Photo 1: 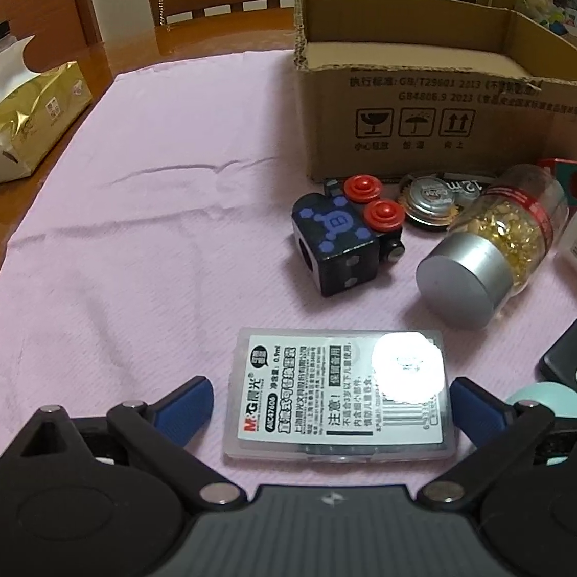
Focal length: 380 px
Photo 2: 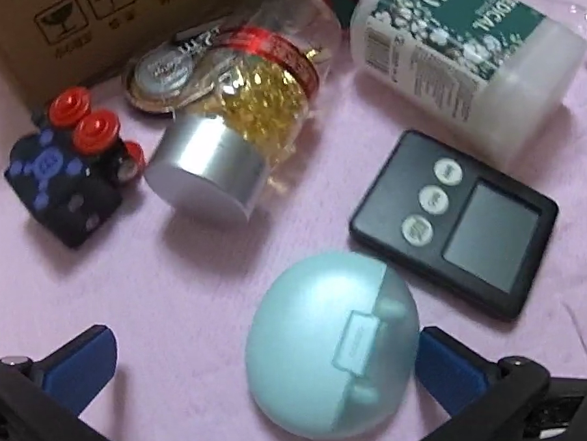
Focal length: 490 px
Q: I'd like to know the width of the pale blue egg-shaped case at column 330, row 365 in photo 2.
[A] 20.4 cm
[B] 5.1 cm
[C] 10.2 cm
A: [B] 5.1 cm
